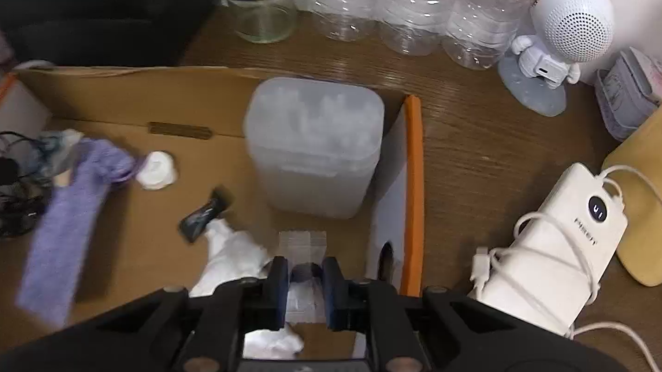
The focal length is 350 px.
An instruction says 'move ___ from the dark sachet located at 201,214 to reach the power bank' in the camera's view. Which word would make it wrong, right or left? left
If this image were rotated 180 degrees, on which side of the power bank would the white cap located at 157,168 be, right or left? right
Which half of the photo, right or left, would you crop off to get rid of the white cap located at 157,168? left
